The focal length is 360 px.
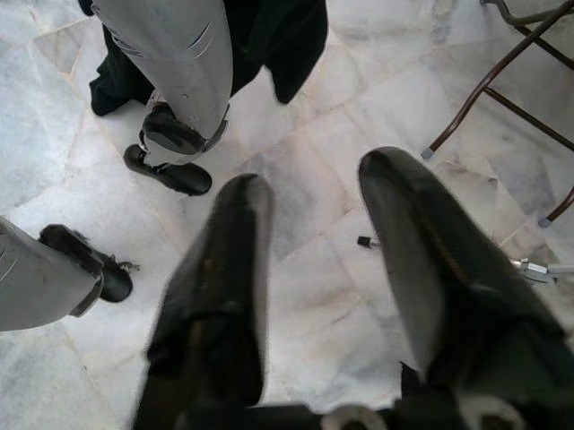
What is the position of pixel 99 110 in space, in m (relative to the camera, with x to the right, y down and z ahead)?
(-0.429, -0.231, 0.814)

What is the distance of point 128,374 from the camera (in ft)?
2.343

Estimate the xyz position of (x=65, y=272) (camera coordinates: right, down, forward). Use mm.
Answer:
(-227, 62, 366)

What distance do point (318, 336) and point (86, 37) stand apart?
906 millimetres

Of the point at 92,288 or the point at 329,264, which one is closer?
the point at 92,288

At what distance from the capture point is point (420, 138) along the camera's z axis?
100.1cm

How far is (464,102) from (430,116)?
0.442 feet

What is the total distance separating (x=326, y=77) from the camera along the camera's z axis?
0.983 m

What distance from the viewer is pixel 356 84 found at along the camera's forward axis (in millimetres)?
1005

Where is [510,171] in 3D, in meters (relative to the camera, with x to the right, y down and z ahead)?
(0.644, -0.119, 1.040)

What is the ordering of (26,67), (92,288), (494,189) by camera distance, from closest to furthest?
1. (92,288)
2. (26,67)
3. (494,189)

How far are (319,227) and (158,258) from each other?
1.222ft

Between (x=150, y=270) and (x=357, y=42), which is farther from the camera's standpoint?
(x=357, y=42)

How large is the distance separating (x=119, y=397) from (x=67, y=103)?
646mm

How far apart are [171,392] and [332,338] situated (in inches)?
30.83

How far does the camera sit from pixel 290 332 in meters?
0.805

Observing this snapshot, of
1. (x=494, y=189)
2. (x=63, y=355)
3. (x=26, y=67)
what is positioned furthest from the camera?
(x=494, y=189)

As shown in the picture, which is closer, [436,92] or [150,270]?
[150,270]

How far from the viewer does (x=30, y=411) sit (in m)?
0.670

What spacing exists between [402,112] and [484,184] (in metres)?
0.306

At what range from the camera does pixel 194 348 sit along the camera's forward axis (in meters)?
0.093

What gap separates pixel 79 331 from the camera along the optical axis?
2.336 ft

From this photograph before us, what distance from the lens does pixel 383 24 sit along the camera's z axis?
1.075 meters
